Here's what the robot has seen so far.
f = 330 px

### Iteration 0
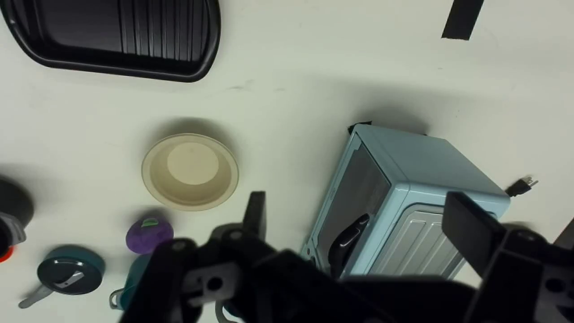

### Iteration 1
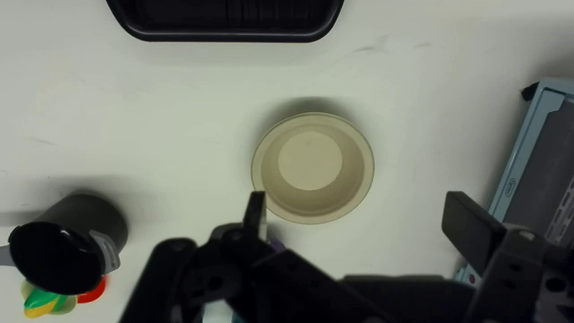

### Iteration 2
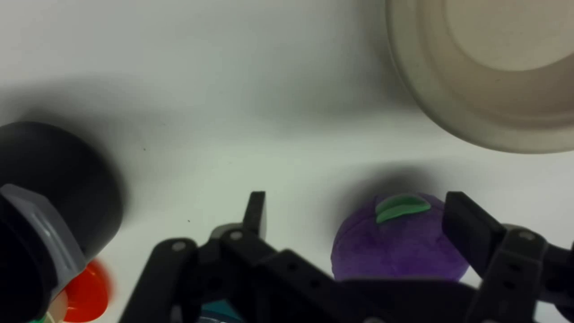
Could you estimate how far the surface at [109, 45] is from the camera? 8.0 inches
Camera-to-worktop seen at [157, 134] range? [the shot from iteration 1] 17.0 inches
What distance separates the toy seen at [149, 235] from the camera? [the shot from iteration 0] 22.9 inches
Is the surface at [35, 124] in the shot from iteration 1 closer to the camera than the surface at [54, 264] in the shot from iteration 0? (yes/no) yes
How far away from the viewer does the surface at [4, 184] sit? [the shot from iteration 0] 20.9 inches
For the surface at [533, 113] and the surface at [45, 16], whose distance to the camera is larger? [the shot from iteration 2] the surface at [45, 16]
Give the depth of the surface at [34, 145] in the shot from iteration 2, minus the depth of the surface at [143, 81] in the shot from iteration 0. -11.4 inches
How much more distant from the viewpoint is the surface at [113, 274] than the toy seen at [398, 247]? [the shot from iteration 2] 4.8 inches
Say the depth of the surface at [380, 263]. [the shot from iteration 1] 20.9 inches
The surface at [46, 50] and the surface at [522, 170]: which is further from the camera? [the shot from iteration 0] the surface at [522, 170]
